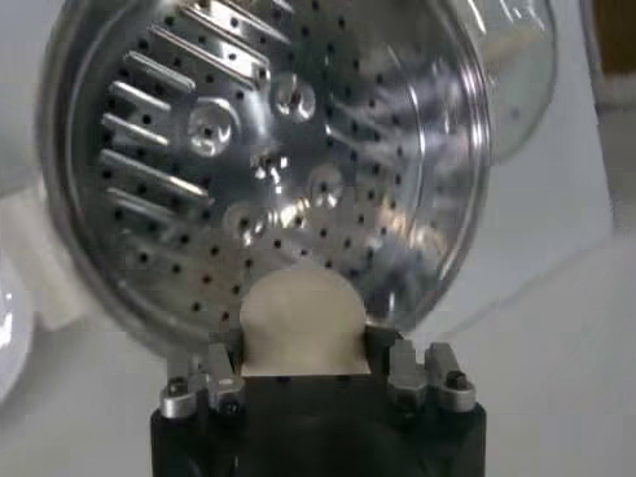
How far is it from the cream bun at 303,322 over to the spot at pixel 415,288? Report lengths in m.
It's about 0.141 m.
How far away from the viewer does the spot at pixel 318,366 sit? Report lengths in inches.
Somewhere near 8.5 in.
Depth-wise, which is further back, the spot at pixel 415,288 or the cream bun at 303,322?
The spot at pixel 415,288 is farther.
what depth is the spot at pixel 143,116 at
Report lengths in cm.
Maybe 29.3 cm.
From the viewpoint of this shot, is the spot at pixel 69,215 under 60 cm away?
Yes
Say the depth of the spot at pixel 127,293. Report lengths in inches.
11.5 in, roughly.
